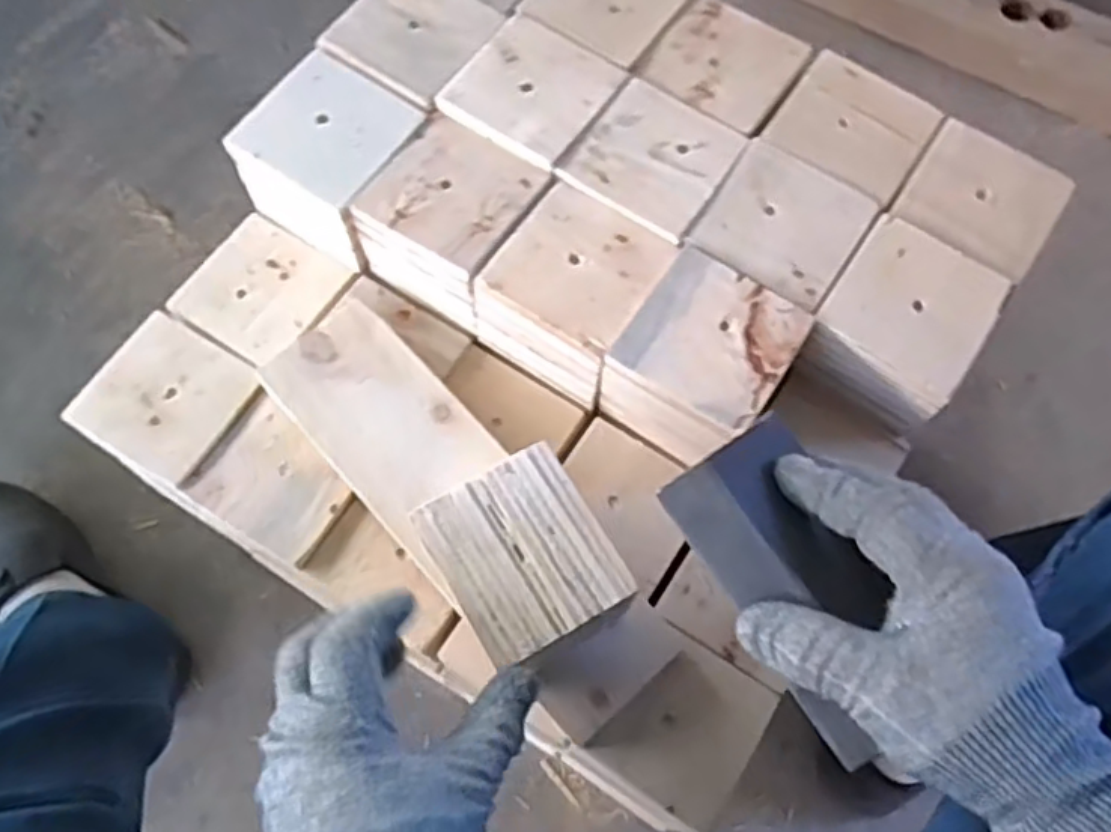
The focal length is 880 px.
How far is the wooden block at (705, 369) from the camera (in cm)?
54.7
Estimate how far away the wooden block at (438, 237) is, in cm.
57.7
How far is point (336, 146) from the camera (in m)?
0.555
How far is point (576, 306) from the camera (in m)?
0.525
